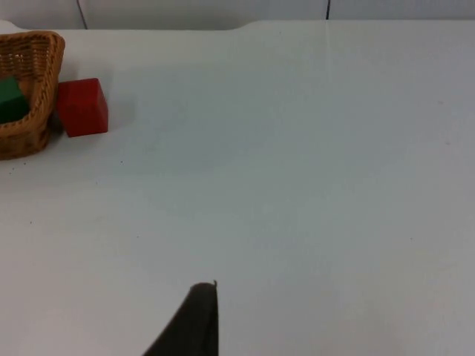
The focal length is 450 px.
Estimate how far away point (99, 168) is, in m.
0.53
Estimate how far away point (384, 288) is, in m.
0.42
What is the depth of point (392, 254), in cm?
44.4
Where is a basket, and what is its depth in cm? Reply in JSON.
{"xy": [33, 137], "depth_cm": 52.5}
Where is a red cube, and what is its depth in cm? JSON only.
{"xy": [83, 107], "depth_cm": 53.7}
